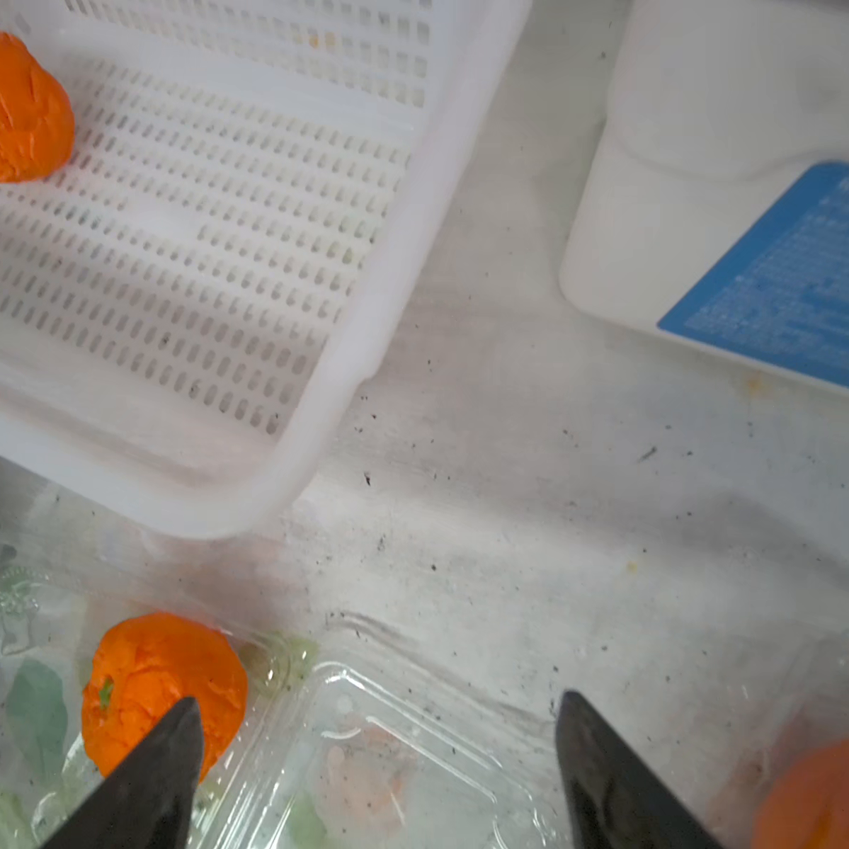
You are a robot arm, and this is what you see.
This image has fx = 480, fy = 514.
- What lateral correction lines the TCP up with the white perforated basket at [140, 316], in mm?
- left 138 mm
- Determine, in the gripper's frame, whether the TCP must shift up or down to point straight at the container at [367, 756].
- down
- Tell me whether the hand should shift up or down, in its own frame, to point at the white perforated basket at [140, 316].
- up
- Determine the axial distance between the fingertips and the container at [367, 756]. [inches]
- roughly 2.8 in
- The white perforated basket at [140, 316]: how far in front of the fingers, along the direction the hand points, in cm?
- roughly 21.3 cm
